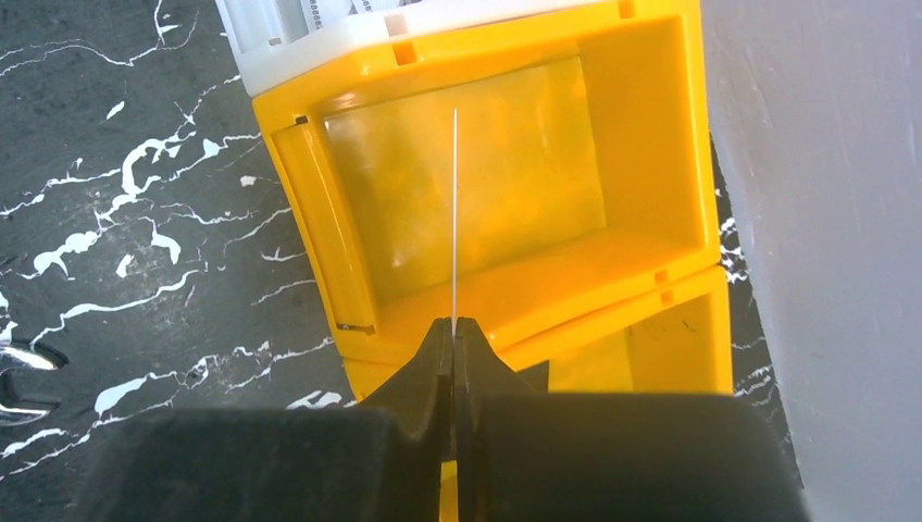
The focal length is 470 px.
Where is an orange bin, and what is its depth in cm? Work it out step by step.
Location: (652, 131)
Opposite edges: (301, 232), (708, 153)
Apparent size = sqrt((708 - 301)**2 + (232 - 153)**2) = 415 px
True size ~ 18.0 cm
Distance from the camera = focal length * true size / apparent size = 470 * 18.0 / 415 = 20.4 cm
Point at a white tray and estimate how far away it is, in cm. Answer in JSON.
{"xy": [283, 33], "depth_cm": 17.9}
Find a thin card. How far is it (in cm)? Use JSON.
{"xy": [455, 218], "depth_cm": 25.2}
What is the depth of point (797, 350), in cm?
33.2
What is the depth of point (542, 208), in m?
0.269
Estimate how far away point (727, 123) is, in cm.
28.9
